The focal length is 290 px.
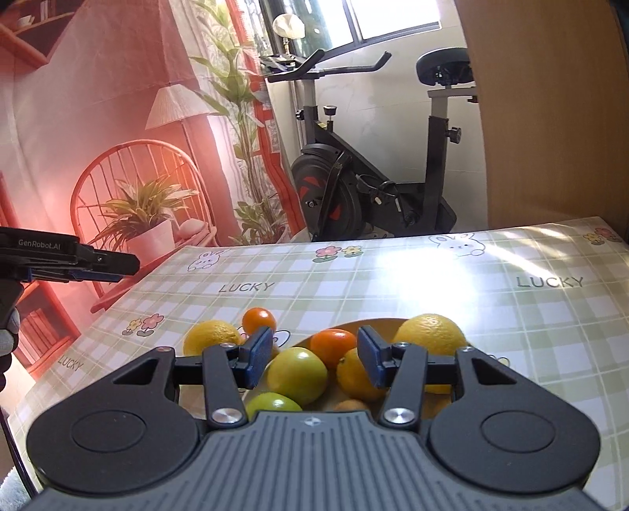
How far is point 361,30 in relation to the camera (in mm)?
1136

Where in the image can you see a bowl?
(377, 324)

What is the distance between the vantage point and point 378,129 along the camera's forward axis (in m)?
1.261

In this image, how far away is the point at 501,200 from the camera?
0.473 meters

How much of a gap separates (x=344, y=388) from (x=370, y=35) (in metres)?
1.543

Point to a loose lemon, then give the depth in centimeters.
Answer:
(210,336), 25.6 centimeters

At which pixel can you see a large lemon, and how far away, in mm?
(433,334), 184 mm

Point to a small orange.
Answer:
(258,319)

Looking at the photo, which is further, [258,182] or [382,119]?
[382,119]

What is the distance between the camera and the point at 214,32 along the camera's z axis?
77.6 cm

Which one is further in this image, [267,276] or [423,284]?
[267,276]

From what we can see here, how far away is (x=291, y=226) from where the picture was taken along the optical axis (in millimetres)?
1262

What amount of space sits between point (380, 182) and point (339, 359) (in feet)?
2.595

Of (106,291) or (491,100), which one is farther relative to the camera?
(106,291)

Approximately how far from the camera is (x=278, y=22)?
4.122ft

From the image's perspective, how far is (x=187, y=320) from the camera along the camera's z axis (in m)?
0.383

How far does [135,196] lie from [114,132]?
7.46 inches

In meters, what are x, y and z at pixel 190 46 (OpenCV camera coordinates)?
(-0.399, -0.696, 0.710)

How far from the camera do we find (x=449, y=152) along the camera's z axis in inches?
42.29

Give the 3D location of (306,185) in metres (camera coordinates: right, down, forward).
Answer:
(-0.025, -0.344, 1.339)

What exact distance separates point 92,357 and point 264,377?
0.329 m

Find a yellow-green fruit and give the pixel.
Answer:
(297, 375)
